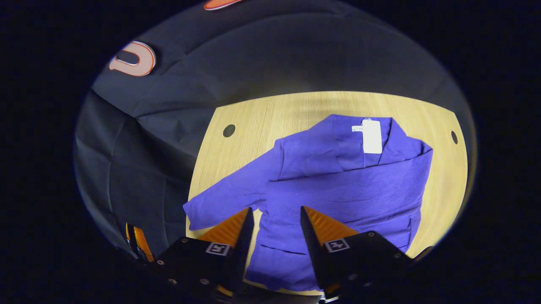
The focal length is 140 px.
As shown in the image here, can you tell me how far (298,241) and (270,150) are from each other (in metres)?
0.268

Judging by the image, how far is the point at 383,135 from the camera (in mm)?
246

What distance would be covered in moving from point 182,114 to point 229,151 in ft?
1.165

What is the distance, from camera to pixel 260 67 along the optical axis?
0.858 feet

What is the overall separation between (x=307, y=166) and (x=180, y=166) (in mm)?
784

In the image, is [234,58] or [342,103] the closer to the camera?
[234,58]

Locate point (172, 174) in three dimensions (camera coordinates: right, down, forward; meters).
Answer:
(-0.616, 0.130, 0.670)

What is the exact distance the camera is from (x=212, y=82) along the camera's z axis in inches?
12.58

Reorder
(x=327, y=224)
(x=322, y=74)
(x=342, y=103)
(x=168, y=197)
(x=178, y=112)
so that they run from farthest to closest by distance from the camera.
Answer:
(x=168, y=197)
(x=178, y=112)
(x=342, y=103)
(x=322, y=74)
(x=327, y=224)

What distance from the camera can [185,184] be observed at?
2.558ft

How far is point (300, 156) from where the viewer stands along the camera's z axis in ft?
1.039

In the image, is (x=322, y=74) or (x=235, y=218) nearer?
(x=235, y=218)

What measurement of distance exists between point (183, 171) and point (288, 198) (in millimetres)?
769

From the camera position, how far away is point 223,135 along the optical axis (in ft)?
1.532

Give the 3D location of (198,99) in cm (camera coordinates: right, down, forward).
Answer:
(-28.1, -24.4, 42.1)

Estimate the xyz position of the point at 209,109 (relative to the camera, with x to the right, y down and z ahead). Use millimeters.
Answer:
(-277, -240, 531)

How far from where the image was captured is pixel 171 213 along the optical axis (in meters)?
0.649

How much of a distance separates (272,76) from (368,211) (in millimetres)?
436

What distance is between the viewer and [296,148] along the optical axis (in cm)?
32.7

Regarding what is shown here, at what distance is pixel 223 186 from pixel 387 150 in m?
0.460

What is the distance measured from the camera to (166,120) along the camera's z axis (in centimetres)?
48.3

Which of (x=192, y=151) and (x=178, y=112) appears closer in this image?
(x=178, y=112)

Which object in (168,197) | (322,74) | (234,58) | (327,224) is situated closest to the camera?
(327,224)
